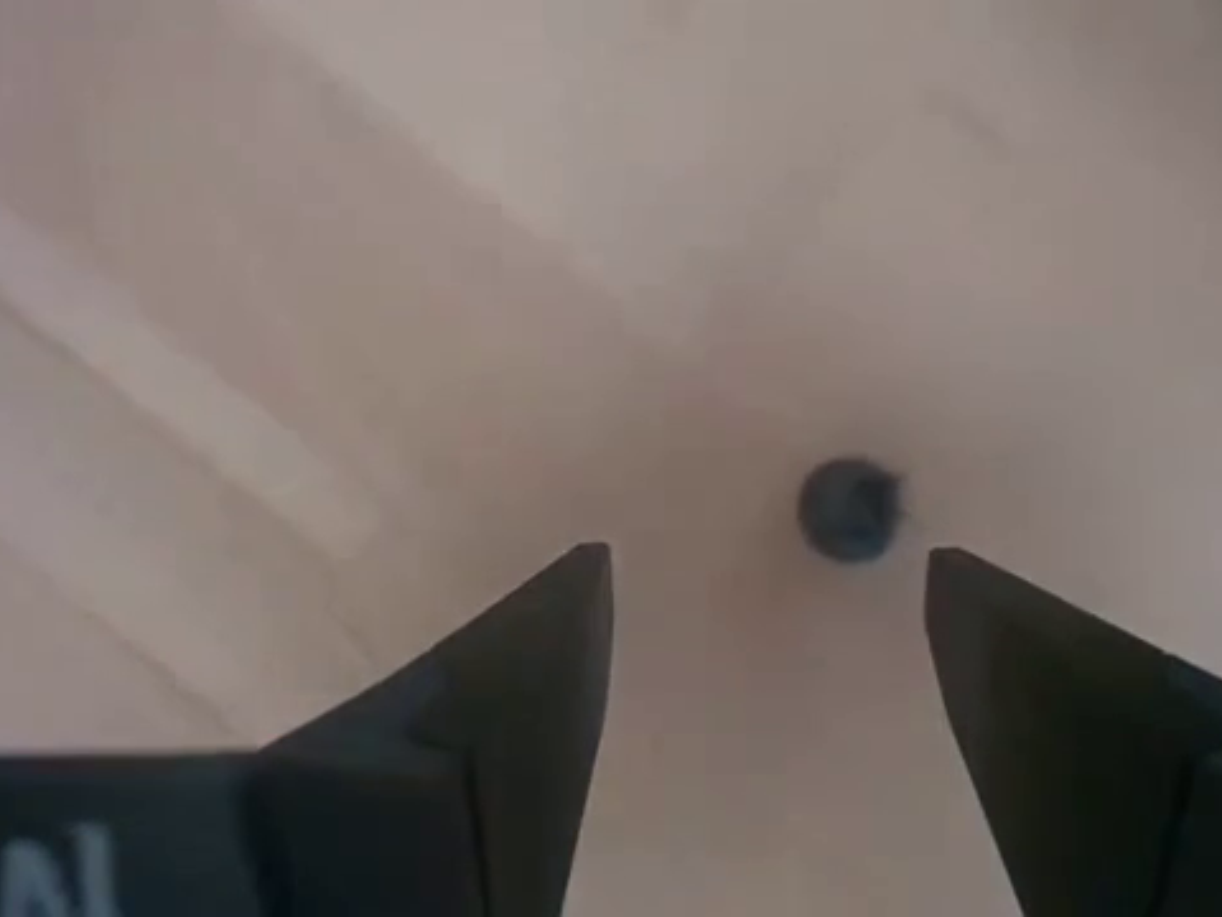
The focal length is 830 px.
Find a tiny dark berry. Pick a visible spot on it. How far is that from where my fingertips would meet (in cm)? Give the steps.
Where the fingertips would meet: pixel (781, 598), depth ≈ 10.9 cm
Tiny dark berry: pixel (851, 510), depth ≈ 12.2 cm
Ahead = object depth − fingertip depth = 12.2 − 10.9 = 1.3 cm
Right of the fingertips ≈ 1.2 cm
Down from the fingertips ≈ -1.1 cm
Total distance = √(ahead² + right² + down²) = √(1.3² + 1.2² + (-1.1)²) = 2.1 cm
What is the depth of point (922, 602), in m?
0.12
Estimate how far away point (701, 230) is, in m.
0.12
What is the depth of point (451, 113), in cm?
12.2
